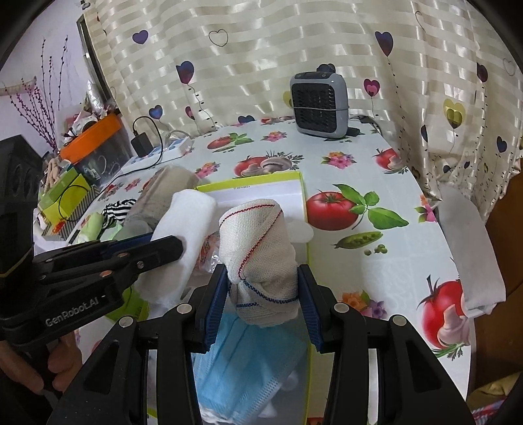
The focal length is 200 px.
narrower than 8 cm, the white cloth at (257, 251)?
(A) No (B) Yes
B
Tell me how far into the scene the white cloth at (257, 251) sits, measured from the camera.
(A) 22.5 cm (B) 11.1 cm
B
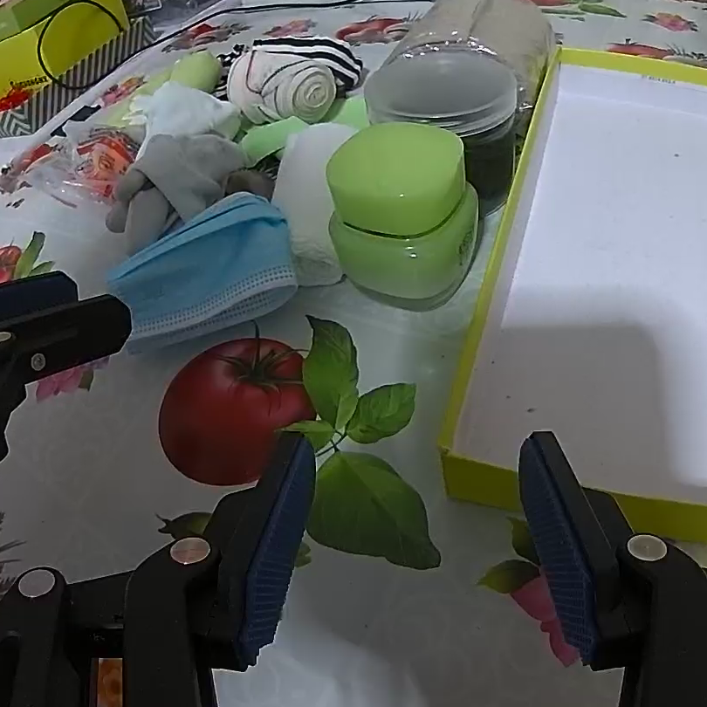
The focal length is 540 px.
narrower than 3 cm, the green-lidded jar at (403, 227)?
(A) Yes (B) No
B
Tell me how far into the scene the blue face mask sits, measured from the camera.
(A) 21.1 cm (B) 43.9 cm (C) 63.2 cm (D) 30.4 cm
A
